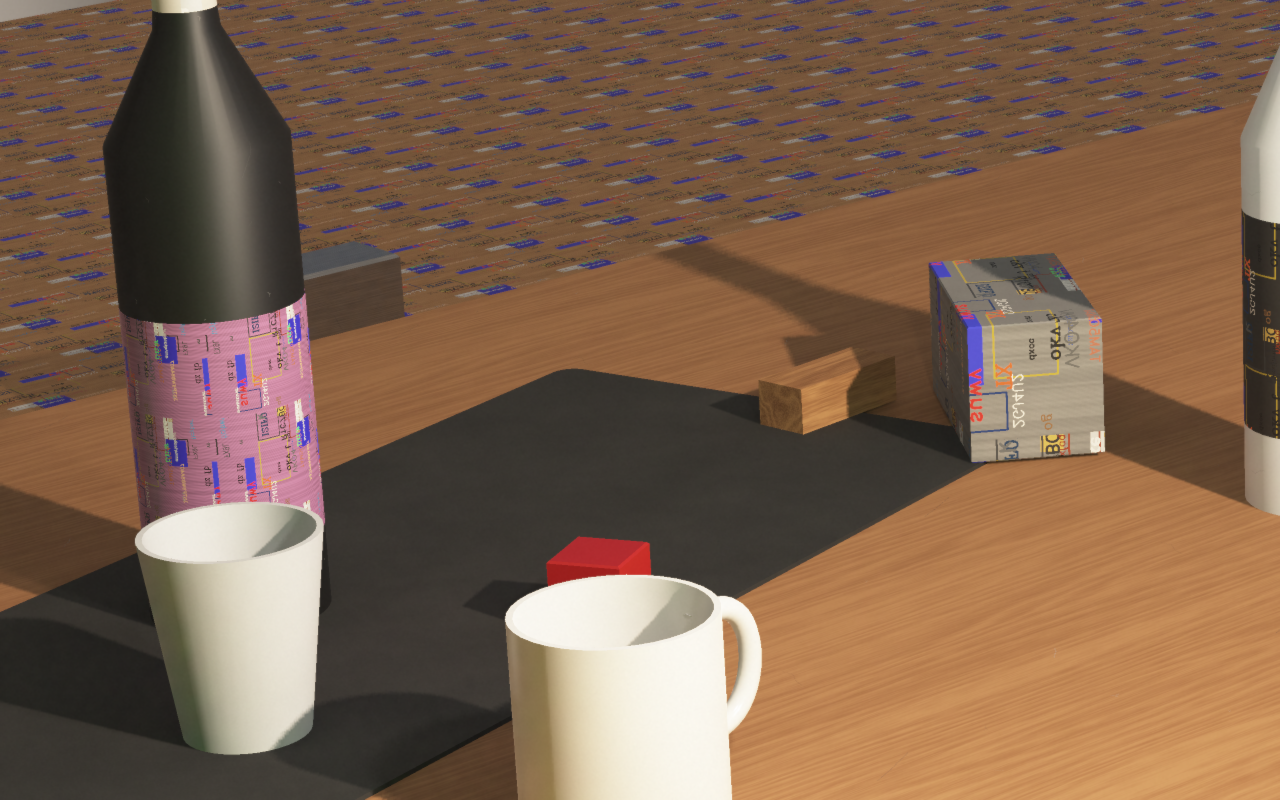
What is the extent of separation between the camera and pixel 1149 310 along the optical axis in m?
2.262

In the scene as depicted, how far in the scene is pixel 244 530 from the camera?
1.708 metres

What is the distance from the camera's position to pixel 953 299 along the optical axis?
6.657 ft

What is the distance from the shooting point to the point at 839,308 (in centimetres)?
230.6

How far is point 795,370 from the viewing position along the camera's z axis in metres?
2.090

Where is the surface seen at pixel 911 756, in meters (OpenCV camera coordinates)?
(0.116, 0.152, 1.629)

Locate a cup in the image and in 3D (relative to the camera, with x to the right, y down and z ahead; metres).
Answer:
[237,620], at (-0.173, 0.095, 1.643)

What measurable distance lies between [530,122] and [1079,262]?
3303 mm

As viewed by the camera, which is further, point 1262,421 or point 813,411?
point 813,411

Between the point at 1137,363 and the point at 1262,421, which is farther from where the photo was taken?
the point at 1137,363

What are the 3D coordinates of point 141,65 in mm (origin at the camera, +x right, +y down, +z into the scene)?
(-230, -154, 1764)

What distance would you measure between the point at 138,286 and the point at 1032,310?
494 mm

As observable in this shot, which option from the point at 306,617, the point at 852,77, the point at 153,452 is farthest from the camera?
the point at 852,77

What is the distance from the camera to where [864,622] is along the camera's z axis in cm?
178.8

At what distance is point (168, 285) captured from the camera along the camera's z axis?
1.762 m

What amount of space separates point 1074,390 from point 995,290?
3.24 inches

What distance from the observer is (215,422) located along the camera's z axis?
177.9cm

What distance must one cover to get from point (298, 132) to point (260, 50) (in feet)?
2.083

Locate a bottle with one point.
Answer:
[210,279]
